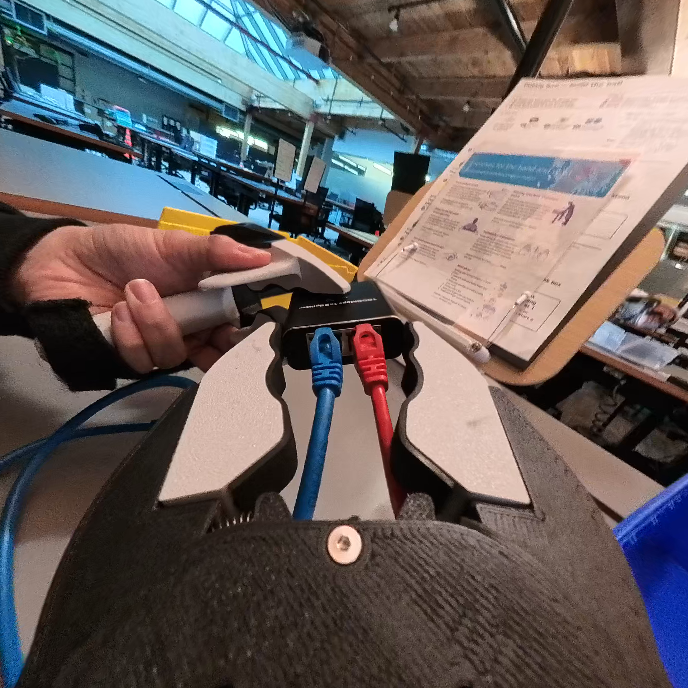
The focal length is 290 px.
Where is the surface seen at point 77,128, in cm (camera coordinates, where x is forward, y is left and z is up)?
(217.2, 200.4, 162.4)

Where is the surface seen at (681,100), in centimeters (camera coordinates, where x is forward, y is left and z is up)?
(35.8, -41.8, 30.2)

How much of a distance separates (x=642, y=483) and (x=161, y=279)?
0.612 metres

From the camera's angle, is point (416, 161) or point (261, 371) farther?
point (416, 161)

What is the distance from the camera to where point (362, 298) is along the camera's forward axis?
14.5cm

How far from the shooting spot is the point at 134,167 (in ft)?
4.597

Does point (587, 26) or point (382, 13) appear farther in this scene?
point (382, 13)

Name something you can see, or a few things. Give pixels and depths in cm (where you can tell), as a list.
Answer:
- red cord (368, 353)
- switch (342, 309): 13.8 cm
- yellow bin (186, 219): 50.4 cm
- blue cord (325, 357)
- blue bin (659, 558): 27.6 cm
- printed sheet (521, 230): 38.4 cm

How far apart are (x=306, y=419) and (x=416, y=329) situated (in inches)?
8.23

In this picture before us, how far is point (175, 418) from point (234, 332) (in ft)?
0.412

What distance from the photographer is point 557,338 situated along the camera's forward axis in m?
0.319

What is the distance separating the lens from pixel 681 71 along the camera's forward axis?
266.3 cm

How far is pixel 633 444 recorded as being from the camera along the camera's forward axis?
4.654 ft

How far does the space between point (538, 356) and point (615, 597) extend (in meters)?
0.325

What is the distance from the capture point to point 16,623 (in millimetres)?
127

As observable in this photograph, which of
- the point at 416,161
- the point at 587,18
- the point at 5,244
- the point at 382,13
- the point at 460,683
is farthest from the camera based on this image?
the point at 382,13

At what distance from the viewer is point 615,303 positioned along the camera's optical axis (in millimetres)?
305

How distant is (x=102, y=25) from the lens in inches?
171.33
